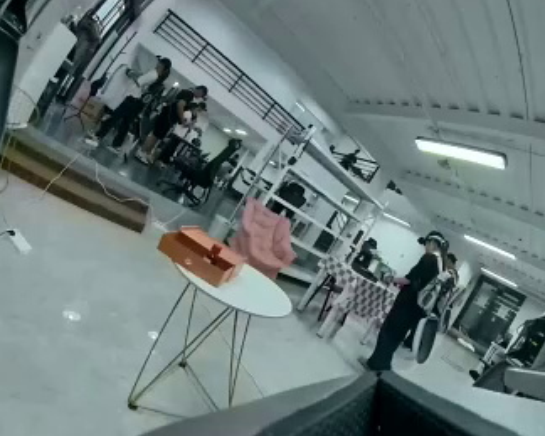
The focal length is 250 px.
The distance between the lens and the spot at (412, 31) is 1.86 meters.
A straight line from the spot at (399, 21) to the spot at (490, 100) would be 1.17 meters long.
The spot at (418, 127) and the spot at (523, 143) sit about 1.52 meters from each other.
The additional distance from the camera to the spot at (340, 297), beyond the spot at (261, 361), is 0.74 meters.
